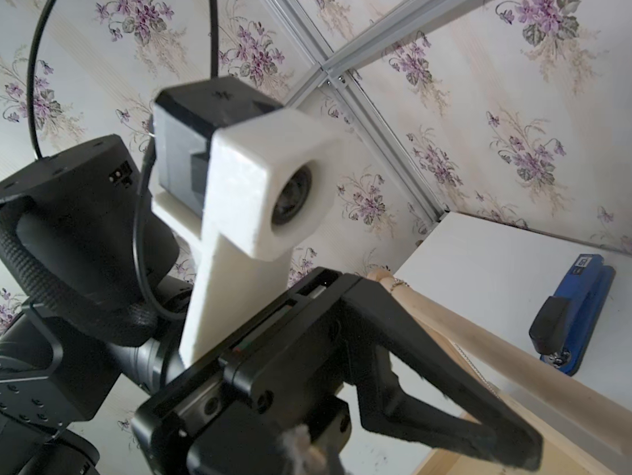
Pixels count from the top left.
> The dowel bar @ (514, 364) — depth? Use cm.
Around 22.1 centimetres.
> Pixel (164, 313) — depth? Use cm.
Around 16.8 centimetres.
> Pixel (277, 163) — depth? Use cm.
Around 9.1 centimetres.
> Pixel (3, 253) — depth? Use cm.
Around 15.9 centimetres.
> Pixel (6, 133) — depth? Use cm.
Around 64.5 centimetres.
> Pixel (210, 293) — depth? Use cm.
Around 12.0 centimetres.
